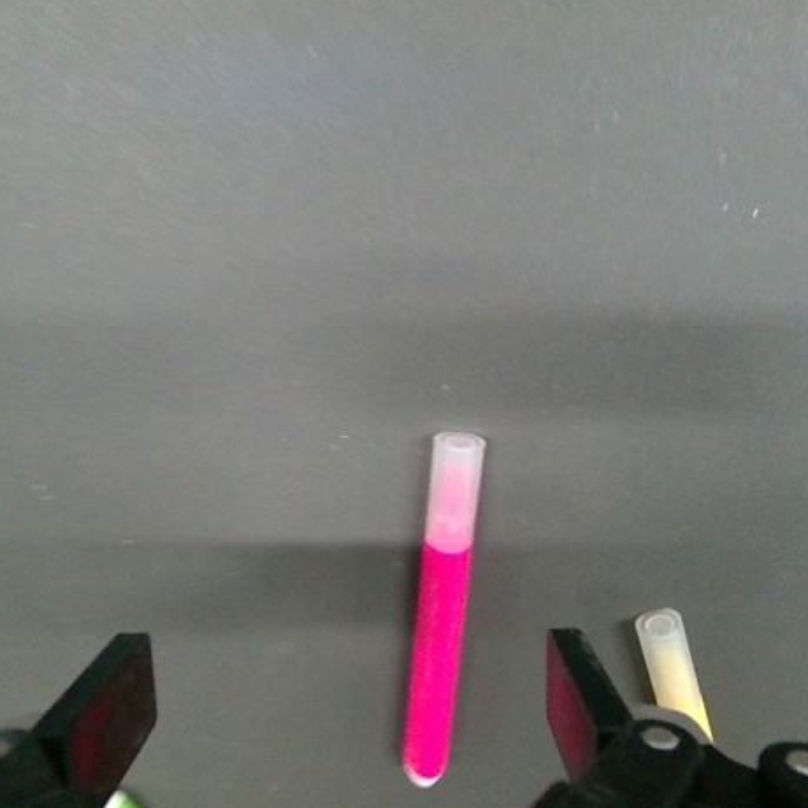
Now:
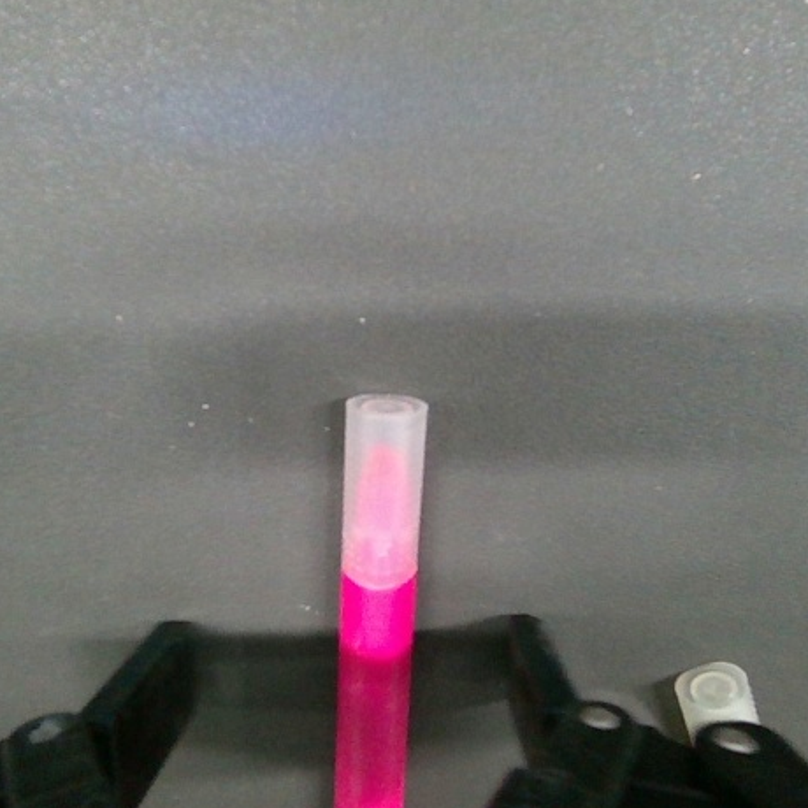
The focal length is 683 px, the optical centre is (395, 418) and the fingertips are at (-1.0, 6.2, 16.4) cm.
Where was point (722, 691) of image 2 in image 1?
[665, 625]
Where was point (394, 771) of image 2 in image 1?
[450, 688]
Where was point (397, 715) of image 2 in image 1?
[456, 634]
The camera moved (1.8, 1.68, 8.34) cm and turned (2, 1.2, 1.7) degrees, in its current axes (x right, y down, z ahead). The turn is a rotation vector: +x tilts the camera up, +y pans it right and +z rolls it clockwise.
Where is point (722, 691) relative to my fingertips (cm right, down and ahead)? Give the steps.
In image 1: (665, 625)
Lens distortion: small
With the camera's turn undone = (665, 625) rotated by (-2, -1.2, -1.7) degrees = (658, 642)
Shift in x = 658 - 722 = -64 px
Pixels from centre = 658 - 395 = 263 px
Depth = (focal length * move right - pixels from centre * move ahead) / shift = (683 * 1.8 - 263 * 8.34) / (-64) = (1229.4 - 2193.42) / (-64) = -964.02 / (-64) = 15.1 cm
Right of the camera ~ 7.3 cm
Down from the camera ~ 6.1 cm
From the fingertips = (right, down, depth) - fingertips = (7.3, 6.1, 15.1) - (-1.0, 6.2, 16.4) = (8.3, -0.1, -1.3) cm
Between the fingers? no
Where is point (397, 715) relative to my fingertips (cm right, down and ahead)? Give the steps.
In image 1: (456, 634)
Lens distortion: small
With the camera's turn undone = (456, 634) rotated by (-2, -1.2, -1.7) degrees = (449, 658)
Shift in y = 658 - 715 = -57 px
Pixels from centre = 658 - 418 = 240 px
Depth = (focal length * move down - pixels from centre * move ahead) / shift = (683 * 1.68 - 240 * 8.34) / (-57) = (1147.44 - 2001.6) / (-57) = -854.16 / (-57) = 15.0 cm
Right of the camera = (x - centre x) * depth / focal length = (397 - 395) * 15.0 / 683 = 0.0 cm
Down from the camera = (y - centre y) * depth / focal length = (715 - 418) * 15.0 / 683 = 6.5 cm
From the fingertips = (right, down, depth) - fingertips = (0.0, 6.5, 15.0) - (-1.0, 6.2, 16.4) = (1.0, 0.3, -1.4) cm
Between the fingers? yes
